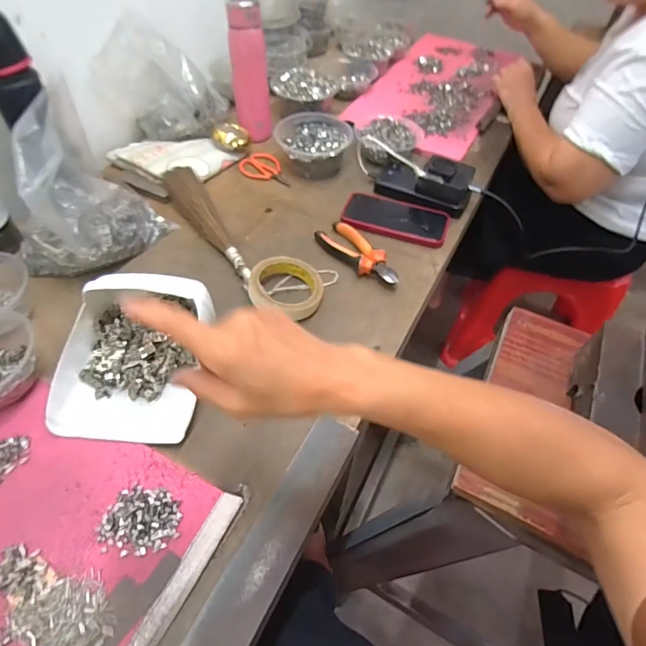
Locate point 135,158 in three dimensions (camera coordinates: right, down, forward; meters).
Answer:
(-0.319, -0.280, 0.717)

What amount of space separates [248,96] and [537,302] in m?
1.14

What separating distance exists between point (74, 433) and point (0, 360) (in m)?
0.14

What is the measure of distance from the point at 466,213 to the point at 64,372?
24.42 inches

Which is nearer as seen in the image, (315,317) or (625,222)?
(315,317)

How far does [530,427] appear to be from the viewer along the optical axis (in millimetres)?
283

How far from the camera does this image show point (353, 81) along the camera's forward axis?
2.993 ft

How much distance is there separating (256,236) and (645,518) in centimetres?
55.5

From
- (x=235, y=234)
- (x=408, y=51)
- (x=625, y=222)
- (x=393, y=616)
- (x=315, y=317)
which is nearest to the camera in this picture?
(x=315, y=317)

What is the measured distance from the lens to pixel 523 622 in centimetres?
90.1

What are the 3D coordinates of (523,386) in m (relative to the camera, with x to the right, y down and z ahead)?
(0.261, 0.083, 0.548)

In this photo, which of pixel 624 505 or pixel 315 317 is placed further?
pixel 315 317

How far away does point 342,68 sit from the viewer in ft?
3.14

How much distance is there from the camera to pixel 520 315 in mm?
622

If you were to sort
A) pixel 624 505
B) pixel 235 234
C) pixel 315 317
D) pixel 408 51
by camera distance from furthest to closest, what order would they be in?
pixel 408 51
pixel 235 234
pixel 315 317
pixel 624 505

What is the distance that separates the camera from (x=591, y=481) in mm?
267

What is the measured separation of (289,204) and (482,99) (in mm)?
532

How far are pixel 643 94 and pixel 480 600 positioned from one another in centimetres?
102.1

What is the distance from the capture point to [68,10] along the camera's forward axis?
635 mm

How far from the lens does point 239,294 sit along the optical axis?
576mm

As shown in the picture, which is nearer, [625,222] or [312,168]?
[312,168]

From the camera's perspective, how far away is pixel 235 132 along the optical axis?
0.76 meters

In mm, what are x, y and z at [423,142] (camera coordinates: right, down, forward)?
(190, -341, 798)
